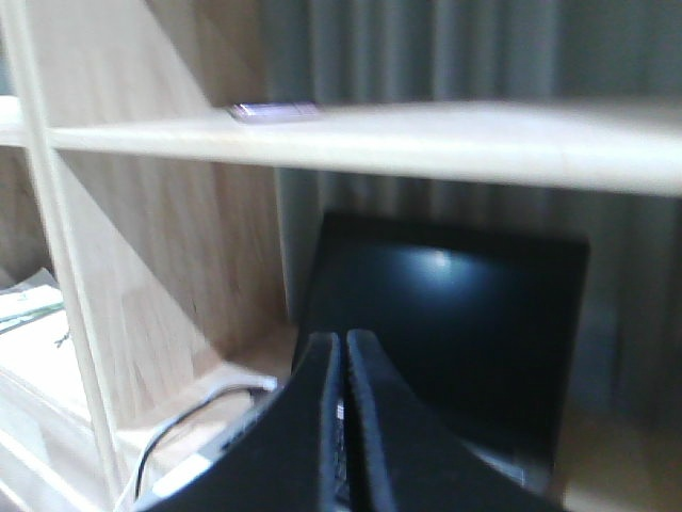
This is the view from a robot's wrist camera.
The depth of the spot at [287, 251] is 81.5 cm.
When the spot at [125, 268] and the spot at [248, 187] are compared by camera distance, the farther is the spot at [248, 187].
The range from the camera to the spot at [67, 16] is 49.9 cm.
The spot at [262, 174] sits 73.9 cm from the camera.
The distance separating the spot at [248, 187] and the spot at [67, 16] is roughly 29.3 cm.
